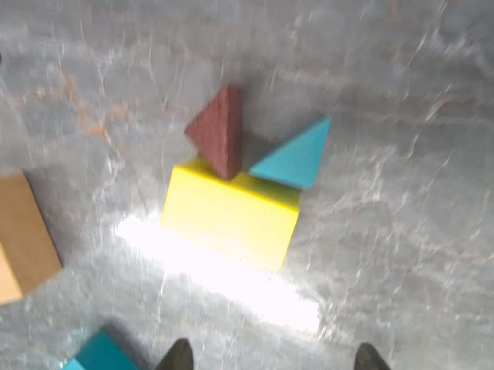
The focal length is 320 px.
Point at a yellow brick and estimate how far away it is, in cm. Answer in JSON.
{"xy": [238, 217], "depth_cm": 14.6}
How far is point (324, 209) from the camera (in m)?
0.171
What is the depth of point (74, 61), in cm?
17.2
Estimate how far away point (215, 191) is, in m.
0.145
